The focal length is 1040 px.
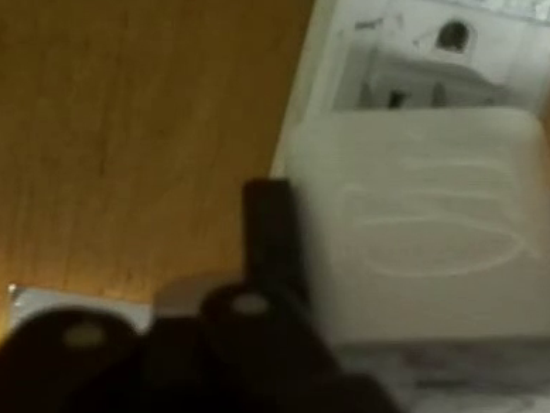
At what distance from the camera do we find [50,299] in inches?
9.03

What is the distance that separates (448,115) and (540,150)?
0.016 m

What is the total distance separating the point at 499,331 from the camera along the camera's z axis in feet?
0.475

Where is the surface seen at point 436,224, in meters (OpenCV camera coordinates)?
(0.024, 0.003, 0.157)

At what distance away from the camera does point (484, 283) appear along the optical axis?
5.89 inches

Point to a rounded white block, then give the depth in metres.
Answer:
(439, 242), 0.154 metres

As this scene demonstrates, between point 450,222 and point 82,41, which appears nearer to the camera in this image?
point 450,222

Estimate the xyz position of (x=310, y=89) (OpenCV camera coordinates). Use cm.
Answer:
(0.6, -2.1, 19.0)

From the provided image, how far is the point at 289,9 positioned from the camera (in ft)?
0.677

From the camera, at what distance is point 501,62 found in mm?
185

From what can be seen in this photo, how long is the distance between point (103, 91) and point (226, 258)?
0.046m

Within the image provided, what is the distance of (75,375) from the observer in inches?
4.28

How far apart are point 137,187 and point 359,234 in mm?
77

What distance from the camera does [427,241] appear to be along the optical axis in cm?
15.5

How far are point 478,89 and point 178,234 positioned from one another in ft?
0.243

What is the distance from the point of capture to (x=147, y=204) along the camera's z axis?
22.2 cm
